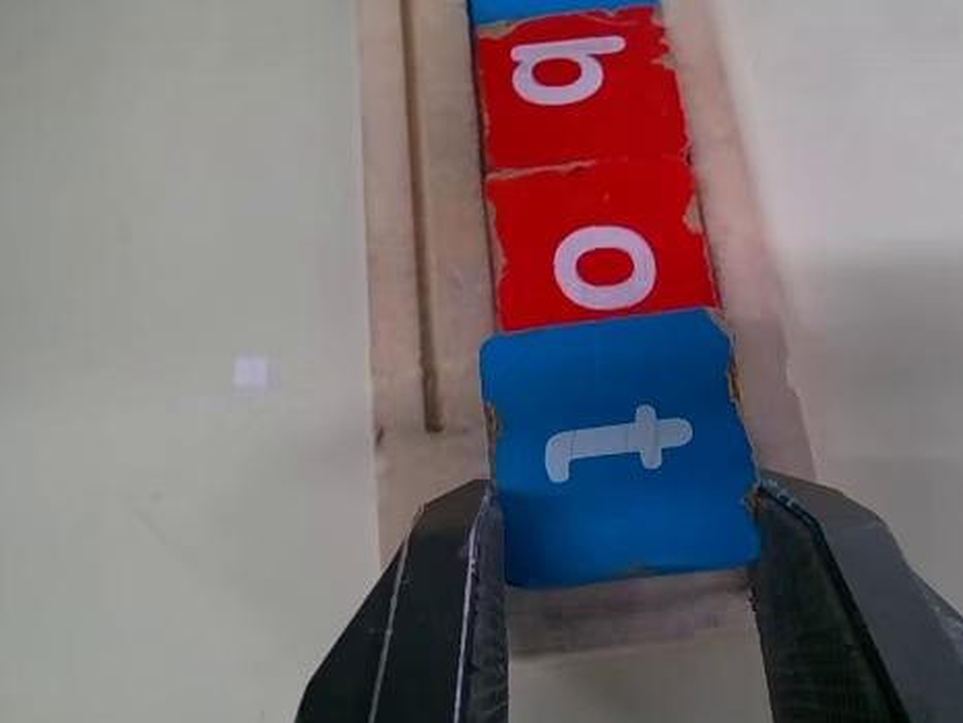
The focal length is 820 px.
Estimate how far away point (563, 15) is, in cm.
13.3
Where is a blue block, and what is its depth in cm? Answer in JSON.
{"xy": [637, 496], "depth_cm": 9.6}
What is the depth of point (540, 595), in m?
0.108
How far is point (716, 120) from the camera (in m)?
0.134
